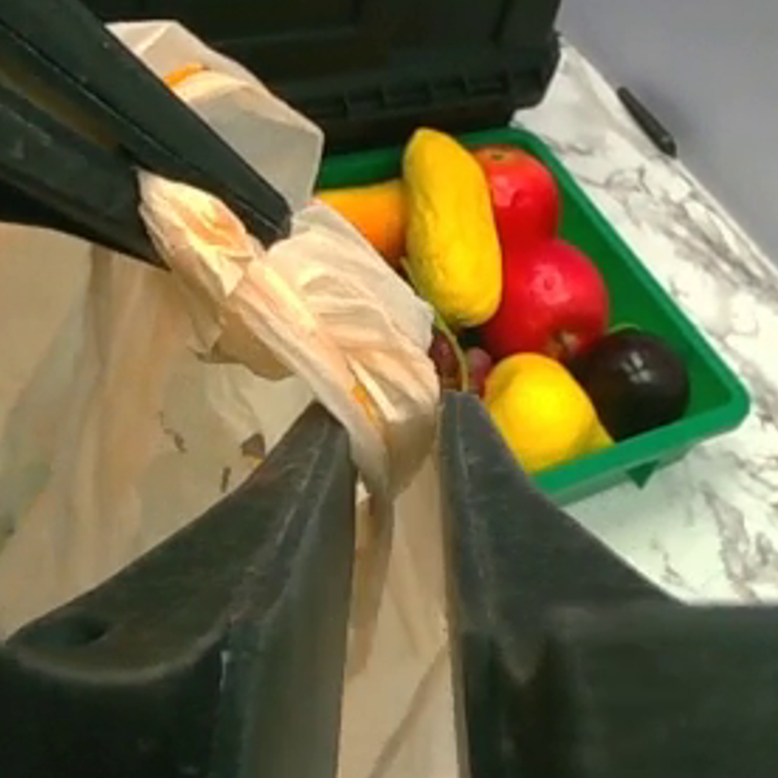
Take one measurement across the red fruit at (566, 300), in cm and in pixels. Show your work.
Physical size ≈ 6.2 cm
Endpoints: (501, 297), (606, 302)
Apparent size = sqrt((606 - 501)^2 + (302 - 297)^2) = 105 px
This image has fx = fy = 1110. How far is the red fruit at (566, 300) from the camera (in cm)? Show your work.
Distance = focal length * physical size / apparent size = 1110 * 6.2 / 105 = 65.5 cm
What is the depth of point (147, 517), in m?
0.20
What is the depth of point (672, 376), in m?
0.61
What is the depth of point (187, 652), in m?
0.07
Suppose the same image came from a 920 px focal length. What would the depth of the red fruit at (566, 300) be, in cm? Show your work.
Distance = focal length * physical size / apparent size = 920 * 6.2 / 105 = 54.3 cm
